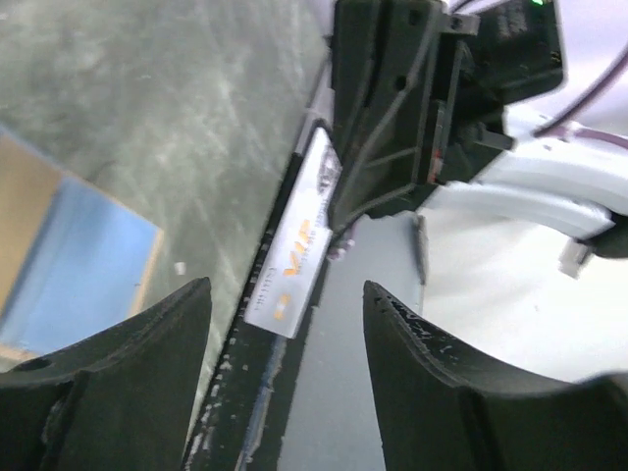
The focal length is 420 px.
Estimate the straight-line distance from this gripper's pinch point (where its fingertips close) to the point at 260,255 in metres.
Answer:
0.264

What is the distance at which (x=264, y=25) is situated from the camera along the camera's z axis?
457mm

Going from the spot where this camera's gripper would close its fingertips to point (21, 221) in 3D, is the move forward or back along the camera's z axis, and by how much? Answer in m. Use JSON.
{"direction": "forward", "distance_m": 0.053}

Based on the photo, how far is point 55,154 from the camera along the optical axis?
23.6cm

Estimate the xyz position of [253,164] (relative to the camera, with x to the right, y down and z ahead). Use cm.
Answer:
(-5.9, -6.9, 41.4)

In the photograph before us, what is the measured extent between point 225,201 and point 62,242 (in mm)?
158

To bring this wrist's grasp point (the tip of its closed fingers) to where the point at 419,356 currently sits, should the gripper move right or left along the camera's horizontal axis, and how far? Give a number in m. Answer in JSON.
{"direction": "right", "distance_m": 0.030}

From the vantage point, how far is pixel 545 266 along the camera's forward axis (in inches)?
53.61

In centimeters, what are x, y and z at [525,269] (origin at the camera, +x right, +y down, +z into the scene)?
(69.0, 11.1, 139.4)

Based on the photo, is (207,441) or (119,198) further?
(207,441)

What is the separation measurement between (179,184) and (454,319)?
66.35 inches

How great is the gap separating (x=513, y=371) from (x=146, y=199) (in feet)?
0.882

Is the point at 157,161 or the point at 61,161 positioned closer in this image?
the point at 61,161

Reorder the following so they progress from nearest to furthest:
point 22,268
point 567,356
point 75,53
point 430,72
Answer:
point 22,268 < point 430,72 < point 75,53 < point 567,356

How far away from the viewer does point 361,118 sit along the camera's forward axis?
21.7cm

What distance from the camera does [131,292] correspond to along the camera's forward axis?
0.853 ft

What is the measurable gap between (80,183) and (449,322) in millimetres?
1796

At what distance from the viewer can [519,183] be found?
40.9 cm

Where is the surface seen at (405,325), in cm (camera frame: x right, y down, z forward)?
(2.2, 2.1, 10.1)

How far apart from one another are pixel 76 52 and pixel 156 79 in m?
0.064

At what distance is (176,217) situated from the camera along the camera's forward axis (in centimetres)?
31.4

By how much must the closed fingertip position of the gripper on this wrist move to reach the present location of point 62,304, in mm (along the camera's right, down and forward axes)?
(-125, 19, 73)

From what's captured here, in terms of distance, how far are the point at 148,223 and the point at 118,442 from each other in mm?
219

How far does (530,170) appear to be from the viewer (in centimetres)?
38.6

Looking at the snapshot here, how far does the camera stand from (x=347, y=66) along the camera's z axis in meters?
0.227

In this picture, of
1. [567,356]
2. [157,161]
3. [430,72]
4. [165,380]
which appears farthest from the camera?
[567,356]

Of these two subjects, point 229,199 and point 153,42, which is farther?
point 229,199
